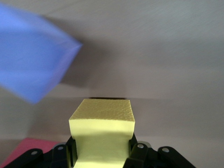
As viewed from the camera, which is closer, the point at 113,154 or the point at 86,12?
the point at 113,154

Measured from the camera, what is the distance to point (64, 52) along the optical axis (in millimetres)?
115

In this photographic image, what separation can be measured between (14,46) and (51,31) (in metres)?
0.053

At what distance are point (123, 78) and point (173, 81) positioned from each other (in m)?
0.067

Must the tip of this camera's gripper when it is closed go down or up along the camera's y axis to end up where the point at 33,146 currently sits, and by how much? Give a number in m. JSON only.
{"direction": "down", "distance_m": 0.033}

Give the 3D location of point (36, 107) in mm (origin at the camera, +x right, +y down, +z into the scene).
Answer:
(-108, 32, 190)

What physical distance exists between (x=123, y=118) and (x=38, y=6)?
15.2 cm

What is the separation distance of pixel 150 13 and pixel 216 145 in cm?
22.4

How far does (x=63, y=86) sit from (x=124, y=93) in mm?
82

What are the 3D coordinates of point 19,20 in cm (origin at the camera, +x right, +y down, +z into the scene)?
(-7.3, -5.0, 10.4)

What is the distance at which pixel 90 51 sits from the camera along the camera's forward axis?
6.51 inches

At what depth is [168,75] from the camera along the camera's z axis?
0.174 m

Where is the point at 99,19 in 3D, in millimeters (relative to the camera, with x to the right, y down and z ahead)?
(-15, -74, 153)

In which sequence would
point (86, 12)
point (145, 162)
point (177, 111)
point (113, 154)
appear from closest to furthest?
point (145, 162), point (113, 154), point (86, 12), point (177, 111)

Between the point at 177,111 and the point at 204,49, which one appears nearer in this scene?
the point at 204,49

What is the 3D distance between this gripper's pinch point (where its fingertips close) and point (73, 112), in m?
0.059

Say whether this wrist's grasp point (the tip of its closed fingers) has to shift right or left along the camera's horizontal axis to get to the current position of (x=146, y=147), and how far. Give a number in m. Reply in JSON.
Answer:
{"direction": "right", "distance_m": 0.039}

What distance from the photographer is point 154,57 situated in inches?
6.58

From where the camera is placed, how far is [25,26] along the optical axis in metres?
0.104

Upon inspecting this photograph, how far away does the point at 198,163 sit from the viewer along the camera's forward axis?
22.6 cm

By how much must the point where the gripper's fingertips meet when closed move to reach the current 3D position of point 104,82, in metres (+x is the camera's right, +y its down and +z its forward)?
(0.000, -0.062, 0.015)

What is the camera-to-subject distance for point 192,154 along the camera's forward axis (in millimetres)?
219

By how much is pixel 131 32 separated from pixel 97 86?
0.079 meters

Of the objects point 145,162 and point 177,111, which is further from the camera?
point 177,111

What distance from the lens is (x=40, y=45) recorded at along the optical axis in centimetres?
10.7

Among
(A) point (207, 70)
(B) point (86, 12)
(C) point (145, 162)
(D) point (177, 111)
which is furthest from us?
(D) point (177, 111)

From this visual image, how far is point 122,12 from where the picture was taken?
0.150m
